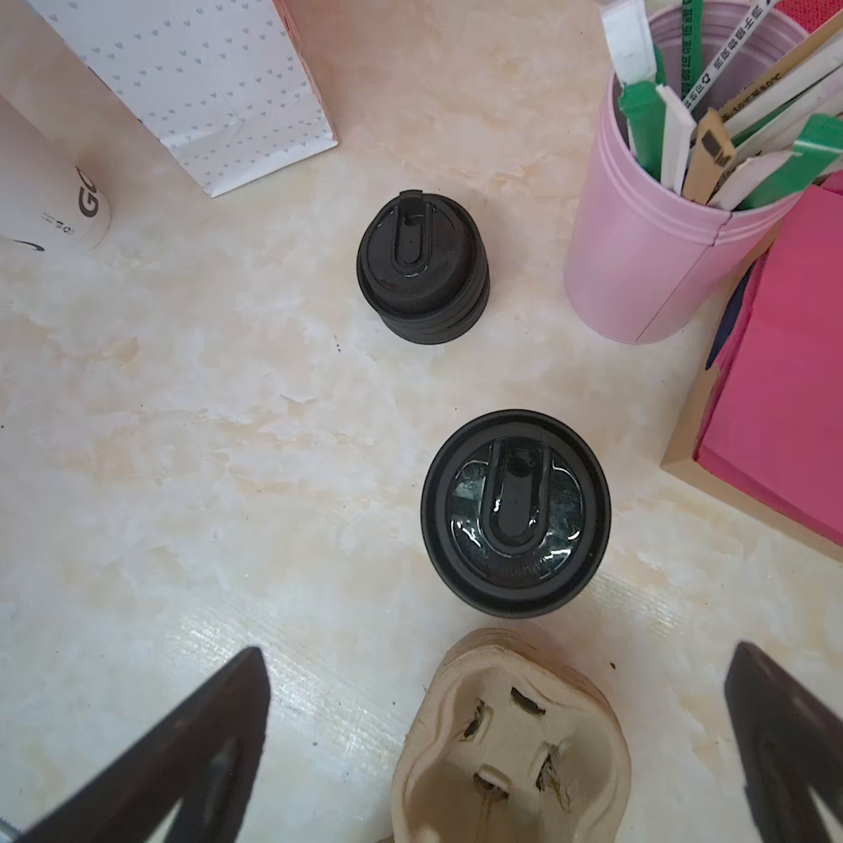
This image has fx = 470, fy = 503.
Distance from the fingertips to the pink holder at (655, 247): 8.2 inches.
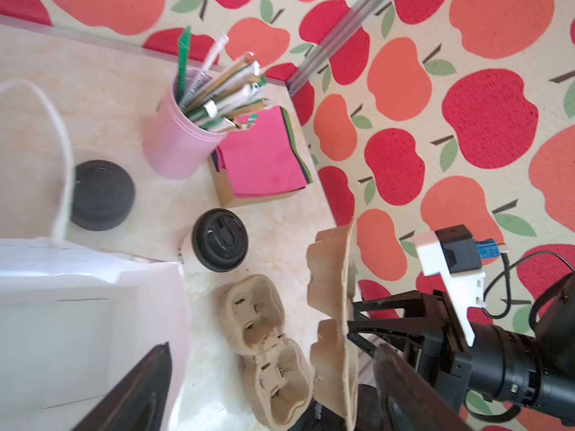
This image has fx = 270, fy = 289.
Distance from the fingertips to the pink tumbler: 14.6 inches.
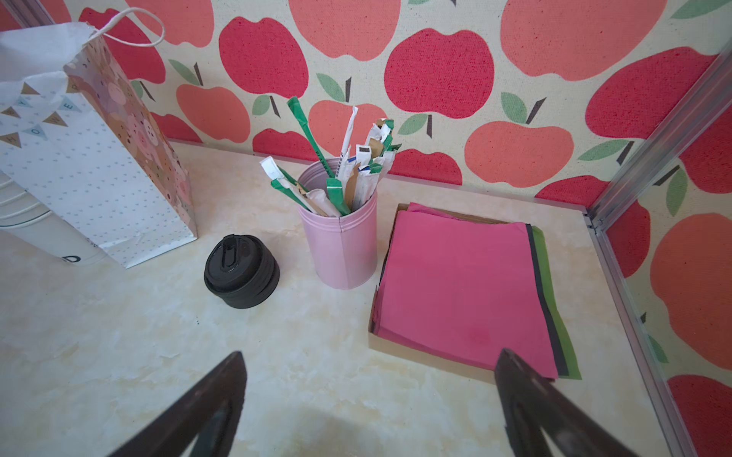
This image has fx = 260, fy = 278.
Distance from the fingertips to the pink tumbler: 8.8 inches.
